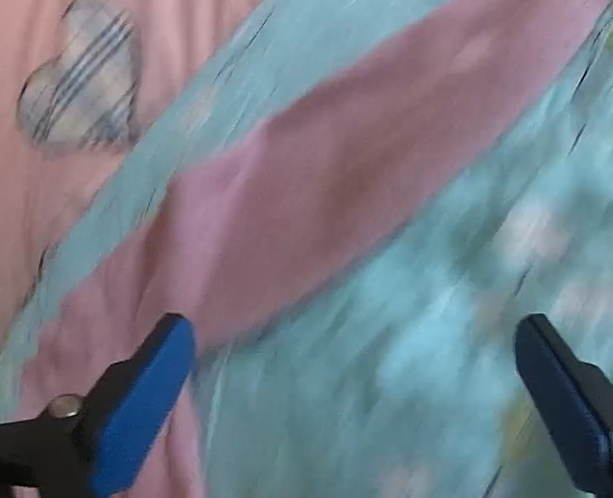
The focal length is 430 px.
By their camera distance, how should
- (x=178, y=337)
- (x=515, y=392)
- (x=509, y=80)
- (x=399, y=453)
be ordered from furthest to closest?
(x=509, y=80) > (x=399, y=453) > (x=515, y=392) > (x=178, y=337)

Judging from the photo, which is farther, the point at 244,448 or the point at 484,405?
the point at 244,448

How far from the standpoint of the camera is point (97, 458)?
0.225 ft

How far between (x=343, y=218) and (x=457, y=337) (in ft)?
0.311

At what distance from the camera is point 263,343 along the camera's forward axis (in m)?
0.241

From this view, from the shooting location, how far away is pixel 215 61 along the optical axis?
412 millimetres

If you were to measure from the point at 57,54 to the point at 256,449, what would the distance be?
1.523ft

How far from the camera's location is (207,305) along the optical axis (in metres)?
0.289

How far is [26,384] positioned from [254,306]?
1.473 feet

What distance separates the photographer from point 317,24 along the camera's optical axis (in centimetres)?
32.7

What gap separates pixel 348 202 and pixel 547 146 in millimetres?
108

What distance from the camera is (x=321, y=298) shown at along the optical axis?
0.221m

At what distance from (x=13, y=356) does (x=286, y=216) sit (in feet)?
1.946

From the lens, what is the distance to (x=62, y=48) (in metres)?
0.407

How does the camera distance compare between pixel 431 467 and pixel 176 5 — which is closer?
pixel 431 467

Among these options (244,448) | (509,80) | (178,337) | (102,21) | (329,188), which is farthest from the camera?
(102,21)

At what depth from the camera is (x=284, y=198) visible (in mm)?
269

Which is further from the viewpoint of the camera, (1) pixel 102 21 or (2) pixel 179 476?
(1) pixel 102 21

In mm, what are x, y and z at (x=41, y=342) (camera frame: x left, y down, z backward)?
(341, 128, -472)

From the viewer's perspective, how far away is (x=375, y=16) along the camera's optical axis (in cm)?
28.5

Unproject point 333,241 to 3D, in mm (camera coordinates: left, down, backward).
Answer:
(-14, -4, -229)

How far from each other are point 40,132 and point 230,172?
0.322 m

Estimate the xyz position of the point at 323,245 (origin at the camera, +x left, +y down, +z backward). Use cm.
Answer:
(-0.9, -0.2, -23.4)
